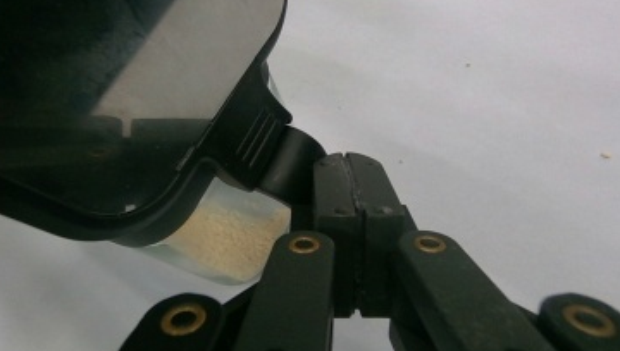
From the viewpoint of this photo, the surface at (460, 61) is 0.180 metres away.
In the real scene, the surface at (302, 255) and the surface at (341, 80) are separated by 0.144 metres, point to point.
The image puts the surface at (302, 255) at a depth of 0.067 metres.
